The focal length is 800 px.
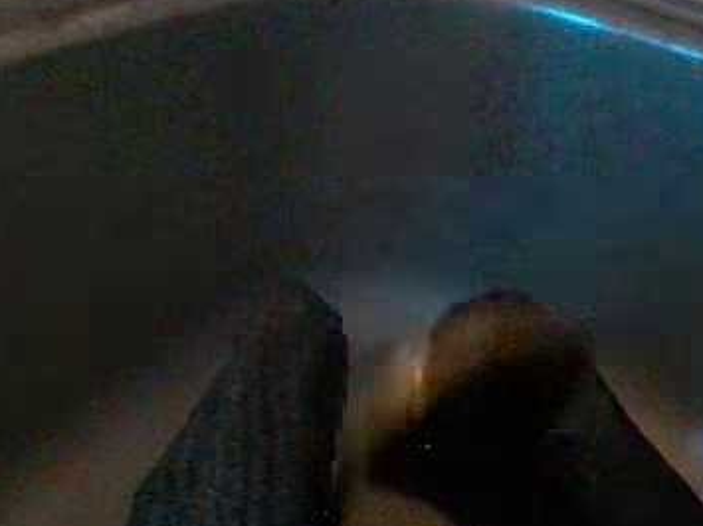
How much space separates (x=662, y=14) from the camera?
11.84 inches

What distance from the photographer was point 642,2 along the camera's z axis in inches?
12.07

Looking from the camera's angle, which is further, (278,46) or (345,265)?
(345,265)

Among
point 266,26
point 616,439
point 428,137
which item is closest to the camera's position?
point 616,439

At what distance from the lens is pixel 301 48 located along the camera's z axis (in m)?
0.292

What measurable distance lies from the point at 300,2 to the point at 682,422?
23.1 cm

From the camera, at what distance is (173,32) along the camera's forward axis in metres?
0.256

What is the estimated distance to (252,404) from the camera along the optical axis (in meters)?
0.071

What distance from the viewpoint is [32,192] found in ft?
0.755

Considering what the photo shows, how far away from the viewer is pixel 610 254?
12.86 inches

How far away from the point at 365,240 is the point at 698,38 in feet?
0.492

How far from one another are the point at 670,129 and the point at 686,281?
0.061 meters

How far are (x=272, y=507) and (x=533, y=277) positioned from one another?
0.981 ft

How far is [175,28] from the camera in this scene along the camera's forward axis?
25.6 centimetres

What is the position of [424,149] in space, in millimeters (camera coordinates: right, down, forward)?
(29, -47, 325)

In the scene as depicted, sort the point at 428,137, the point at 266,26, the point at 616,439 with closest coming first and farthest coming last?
the point at 616,439 → the point at 266,26 → the point at 428,137

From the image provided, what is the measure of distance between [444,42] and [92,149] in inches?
5.58

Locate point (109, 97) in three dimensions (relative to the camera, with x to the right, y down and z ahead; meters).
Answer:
(-0.074, -0.051, 0.243)

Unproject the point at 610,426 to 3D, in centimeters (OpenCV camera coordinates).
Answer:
(2.3, 1.5, 7.3)

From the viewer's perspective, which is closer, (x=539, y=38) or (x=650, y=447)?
(x=650, y=447)

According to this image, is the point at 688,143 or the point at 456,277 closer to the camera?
the point at 688,143

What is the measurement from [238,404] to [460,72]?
26.2cm

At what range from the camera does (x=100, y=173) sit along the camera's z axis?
249mm
